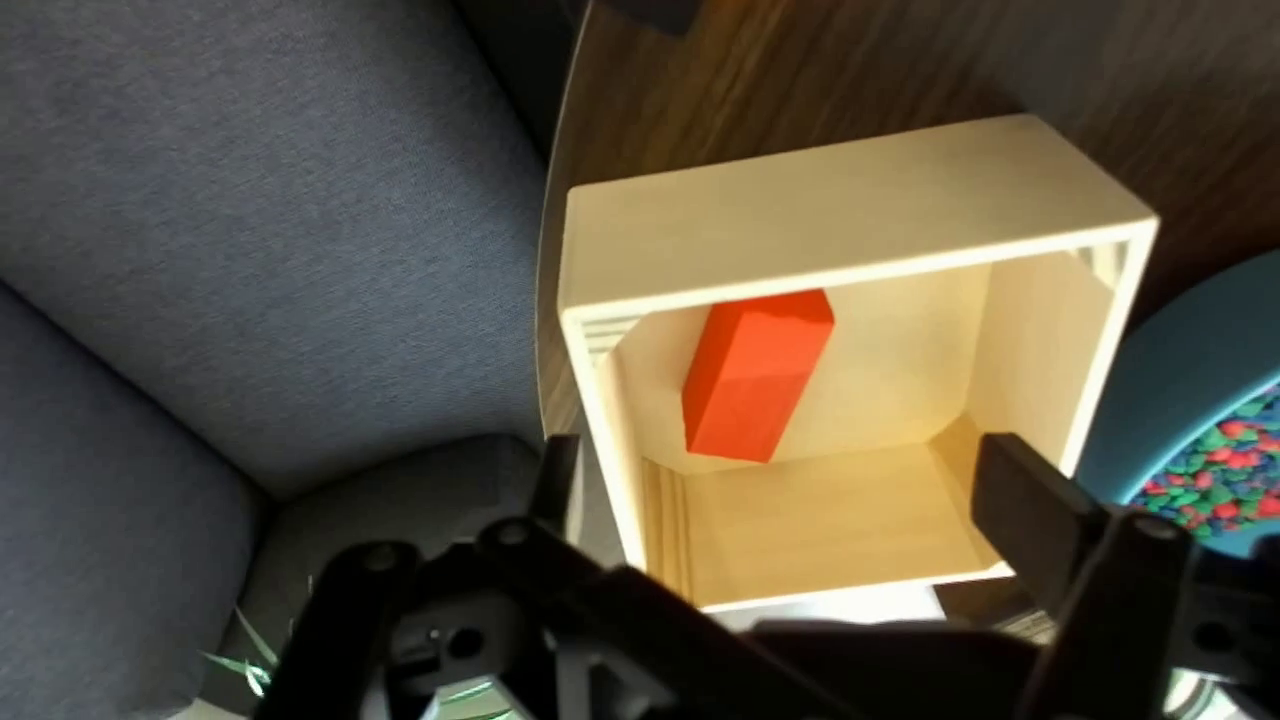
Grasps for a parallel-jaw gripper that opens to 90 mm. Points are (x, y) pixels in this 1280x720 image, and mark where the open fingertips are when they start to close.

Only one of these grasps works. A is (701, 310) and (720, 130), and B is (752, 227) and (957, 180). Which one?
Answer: A

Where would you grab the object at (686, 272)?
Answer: [[841, 290], [867, 102]]

